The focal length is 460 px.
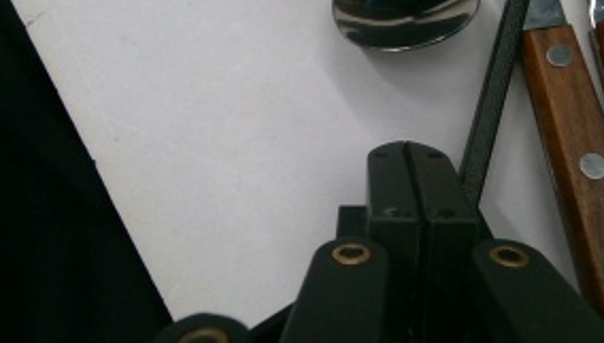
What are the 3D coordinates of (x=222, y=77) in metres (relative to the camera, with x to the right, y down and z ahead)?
(-0.021, -0.025, 0.127)

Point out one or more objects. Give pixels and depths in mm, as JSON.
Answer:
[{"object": "black chopstick", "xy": [507, 28], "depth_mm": 107}, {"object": "wood-handled knife", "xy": [568, 126], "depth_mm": 96}]

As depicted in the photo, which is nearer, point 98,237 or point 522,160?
point 522,160

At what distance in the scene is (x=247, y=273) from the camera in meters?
0.11

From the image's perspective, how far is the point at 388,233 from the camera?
0.07 metres

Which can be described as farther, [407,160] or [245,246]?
[245,246]

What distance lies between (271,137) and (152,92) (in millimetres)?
37

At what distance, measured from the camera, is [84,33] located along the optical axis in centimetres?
13.9

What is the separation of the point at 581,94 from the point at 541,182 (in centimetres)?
2.2

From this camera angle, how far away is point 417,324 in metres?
0.07

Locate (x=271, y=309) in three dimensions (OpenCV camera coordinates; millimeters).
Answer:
(-7, 32, 110)

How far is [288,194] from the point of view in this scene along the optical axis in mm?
116

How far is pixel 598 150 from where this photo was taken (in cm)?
9.3

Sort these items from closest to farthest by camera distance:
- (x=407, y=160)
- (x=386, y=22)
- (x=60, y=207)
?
(x=407, y=160) < (x=386, y=22) < (x=60, y=207)

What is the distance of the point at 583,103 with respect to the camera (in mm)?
96

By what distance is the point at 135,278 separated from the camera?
0.12m

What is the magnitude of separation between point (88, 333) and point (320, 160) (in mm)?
72

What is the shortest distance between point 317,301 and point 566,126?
0.237 ft
